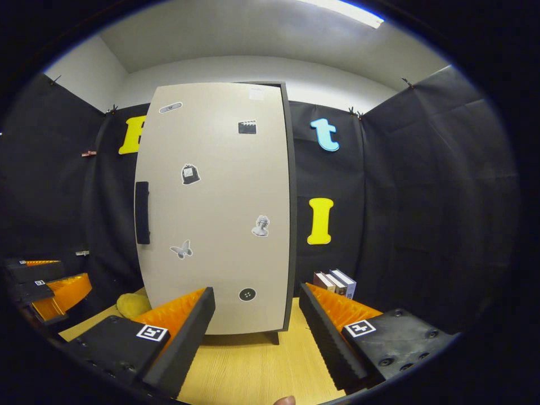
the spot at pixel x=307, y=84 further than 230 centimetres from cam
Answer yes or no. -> No
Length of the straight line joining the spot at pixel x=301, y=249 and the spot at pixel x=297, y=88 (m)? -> Approx. 1.28 metres
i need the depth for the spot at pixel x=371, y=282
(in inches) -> Approx. 35 inches
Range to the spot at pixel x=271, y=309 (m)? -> Approx. 0.38 metres
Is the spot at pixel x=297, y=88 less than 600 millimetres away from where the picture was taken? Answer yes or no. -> No
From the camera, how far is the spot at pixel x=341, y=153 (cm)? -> Approx. 107 centimetres
